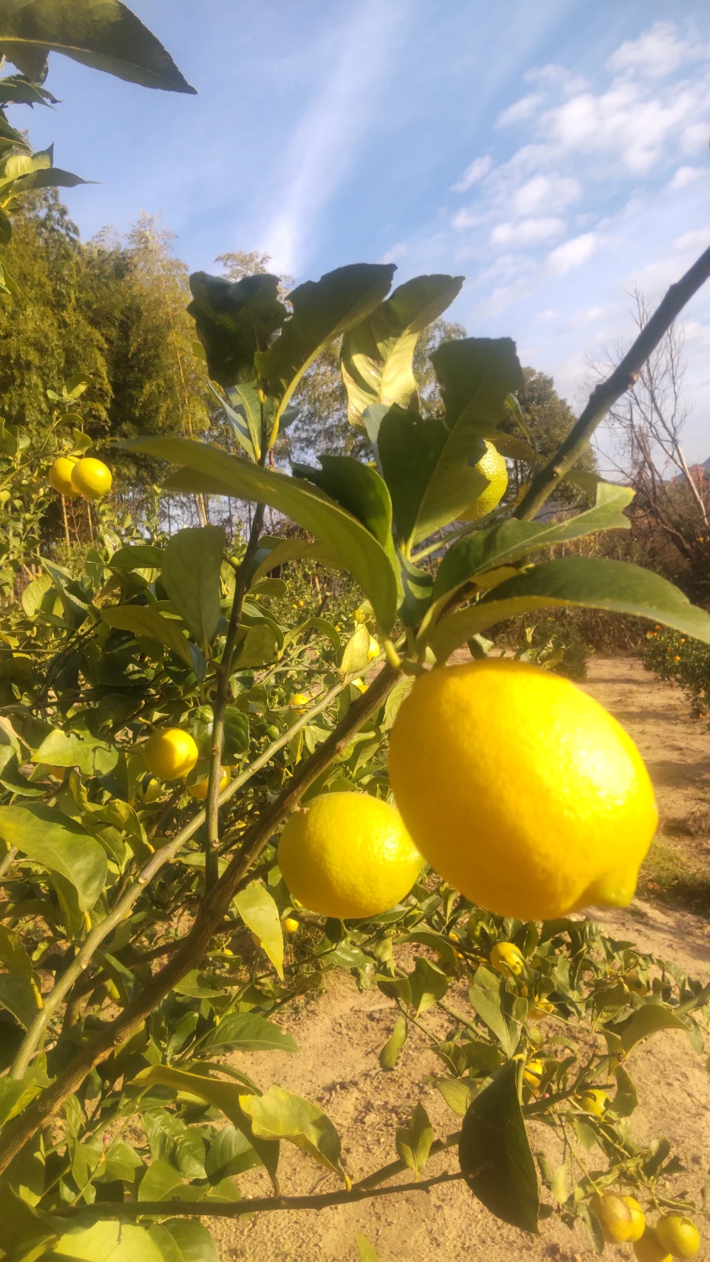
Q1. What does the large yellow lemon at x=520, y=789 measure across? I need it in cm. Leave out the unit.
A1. 7.0

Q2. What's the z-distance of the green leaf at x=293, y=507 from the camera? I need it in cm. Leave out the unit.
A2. 21.7

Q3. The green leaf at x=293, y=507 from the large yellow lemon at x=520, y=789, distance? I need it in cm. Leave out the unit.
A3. 10.7

